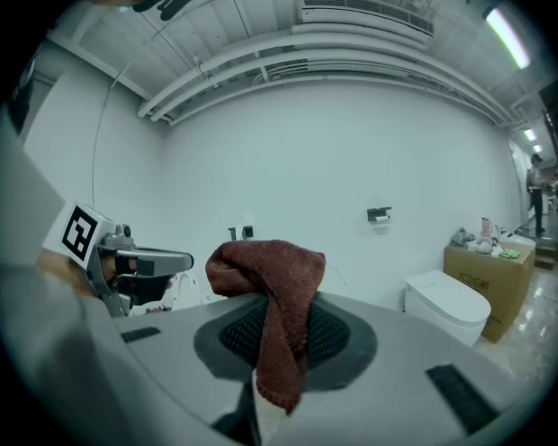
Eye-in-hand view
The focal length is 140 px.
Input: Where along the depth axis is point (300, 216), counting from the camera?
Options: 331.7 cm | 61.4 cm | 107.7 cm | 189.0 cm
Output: 107.7 cm
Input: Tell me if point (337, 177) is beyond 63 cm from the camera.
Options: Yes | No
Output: Yes
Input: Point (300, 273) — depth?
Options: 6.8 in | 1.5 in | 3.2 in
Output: 3.2 in
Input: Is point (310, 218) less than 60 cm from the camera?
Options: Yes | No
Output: No
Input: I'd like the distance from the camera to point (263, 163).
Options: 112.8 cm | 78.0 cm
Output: 112.8 cm
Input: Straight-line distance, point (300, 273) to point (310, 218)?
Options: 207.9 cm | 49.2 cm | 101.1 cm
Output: 101.1 cm
